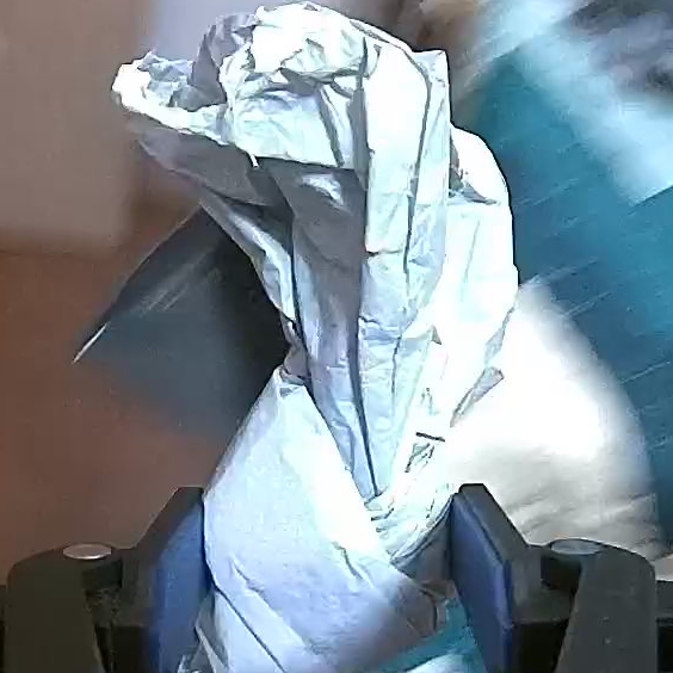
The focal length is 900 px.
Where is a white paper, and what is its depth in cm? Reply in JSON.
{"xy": [310, 133], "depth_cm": 12.3}
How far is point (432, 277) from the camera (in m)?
0.13
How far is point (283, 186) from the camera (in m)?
0.13
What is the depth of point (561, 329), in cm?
32.5
